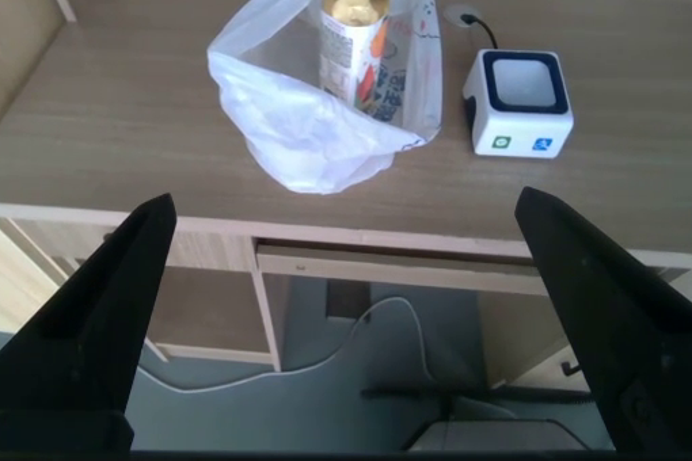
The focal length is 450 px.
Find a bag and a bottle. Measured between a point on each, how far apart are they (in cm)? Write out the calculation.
Bag: pixel (322, 147), depth ≈ 42.8 cm
Bottle: pixel (354, 8), depth ≈ 45.0 cm
Gap in the image plane ≈ 14.8 cm
Depth gap = 45.0 − 42.8 = 2.2 cm
Distance = √(gap in the image plane² + depth gap²) = √(14.8² + 2.2²) = 15.0 cm
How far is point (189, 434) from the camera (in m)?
1.027
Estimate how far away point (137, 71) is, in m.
0.609
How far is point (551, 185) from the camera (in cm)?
50.5
